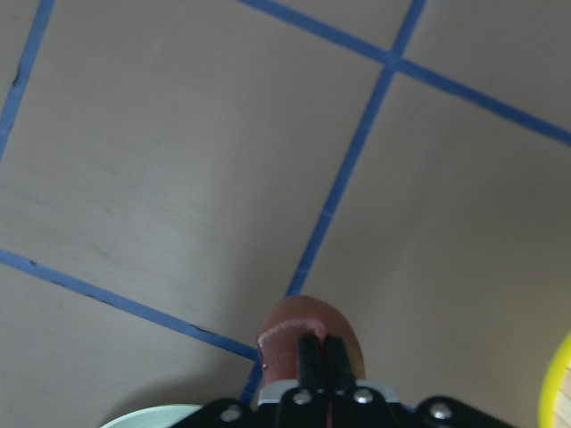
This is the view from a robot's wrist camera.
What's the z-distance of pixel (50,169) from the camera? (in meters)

0.304 meters

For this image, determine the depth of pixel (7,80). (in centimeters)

29.6 centimeters

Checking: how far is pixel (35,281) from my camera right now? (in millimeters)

314 millimeters

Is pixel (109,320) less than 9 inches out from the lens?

no

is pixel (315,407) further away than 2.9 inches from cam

yes

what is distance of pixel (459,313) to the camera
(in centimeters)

31.7 centimeters

